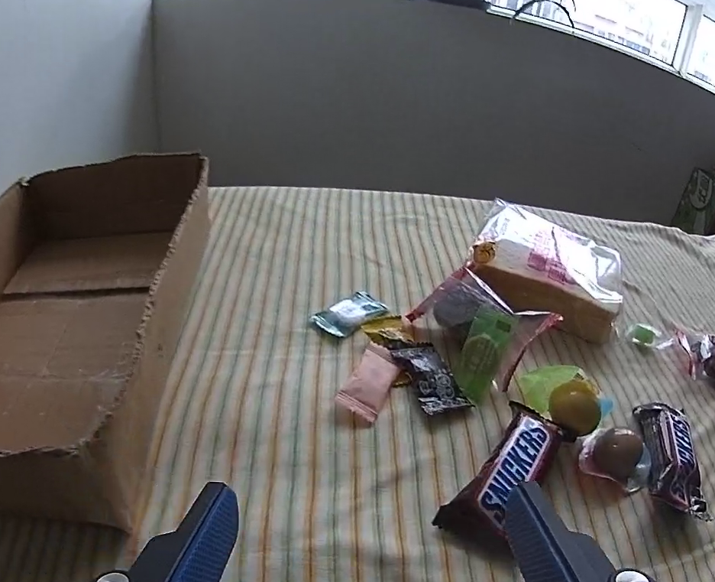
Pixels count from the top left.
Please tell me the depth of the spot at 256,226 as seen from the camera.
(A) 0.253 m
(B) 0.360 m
B

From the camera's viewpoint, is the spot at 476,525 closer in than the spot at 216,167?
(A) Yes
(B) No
A

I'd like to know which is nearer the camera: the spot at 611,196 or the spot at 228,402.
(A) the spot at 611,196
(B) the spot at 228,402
B

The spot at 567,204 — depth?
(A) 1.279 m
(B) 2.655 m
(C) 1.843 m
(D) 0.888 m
D

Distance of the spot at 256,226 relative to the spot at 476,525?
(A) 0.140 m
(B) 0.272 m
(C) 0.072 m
B

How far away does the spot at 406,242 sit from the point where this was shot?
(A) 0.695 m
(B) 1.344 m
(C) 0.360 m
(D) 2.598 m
C

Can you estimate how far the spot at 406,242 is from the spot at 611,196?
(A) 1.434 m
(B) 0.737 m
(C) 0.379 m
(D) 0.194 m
B

